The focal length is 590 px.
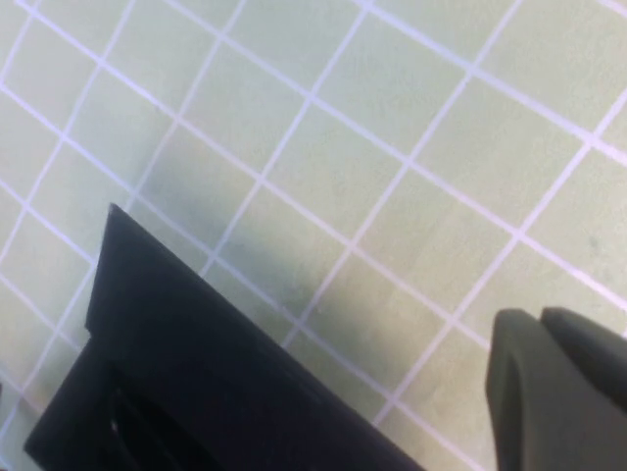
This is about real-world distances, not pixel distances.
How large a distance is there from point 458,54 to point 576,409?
199 mm

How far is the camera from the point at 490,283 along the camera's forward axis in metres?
0.24

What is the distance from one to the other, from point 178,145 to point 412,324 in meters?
0.14

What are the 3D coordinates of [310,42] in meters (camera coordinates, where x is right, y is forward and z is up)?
(-0.001, 0.273, 0.094)

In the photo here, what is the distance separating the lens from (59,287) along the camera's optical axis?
1.073 ft

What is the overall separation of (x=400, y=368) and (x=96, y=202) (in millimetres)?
181

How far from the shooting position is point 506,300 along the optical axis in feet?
0.79

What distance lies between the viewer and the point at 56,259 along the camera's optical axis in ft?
1.08

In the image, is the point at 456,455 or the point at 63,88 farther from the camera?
the point at 63,88

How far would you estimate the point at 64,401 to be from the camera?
0.30 meters

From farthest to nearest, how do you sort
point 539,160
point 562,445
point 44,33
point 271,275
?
point 44,33
point 271,275
point 539,160
point 562,445

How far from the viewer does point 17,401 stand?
338 millimetres

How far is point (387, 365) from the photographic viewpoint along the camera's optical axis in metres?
0.26

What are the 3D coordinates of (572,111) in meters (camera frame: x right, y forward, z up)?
(0.101, 0.231, 0.053)

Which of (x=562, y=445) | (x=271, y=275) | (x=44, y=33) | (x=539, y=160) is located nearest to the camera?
(x=562, y=445)

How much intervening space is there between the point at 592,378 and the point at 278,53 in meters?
0.22

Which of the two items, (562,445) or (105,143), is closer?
(562,445)

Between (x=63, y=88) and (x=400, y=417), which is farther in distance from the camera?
(x=63, y=88)

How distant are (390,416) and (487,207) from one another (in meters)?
0.10

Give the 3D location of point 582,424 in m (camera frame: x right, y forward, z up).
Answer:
(0.034, 0.075, -0.022)

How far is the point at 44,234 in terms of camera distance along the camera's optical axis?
0.33m

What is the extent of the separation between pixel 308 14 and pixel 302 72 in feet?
0.09

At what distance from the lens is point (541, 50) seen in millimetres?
236
